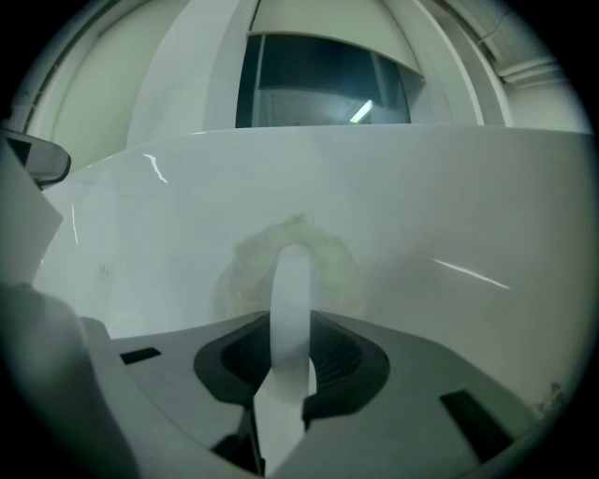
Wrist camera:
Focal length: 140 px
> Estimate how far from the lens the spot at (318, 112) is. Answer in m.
About 2.7 m
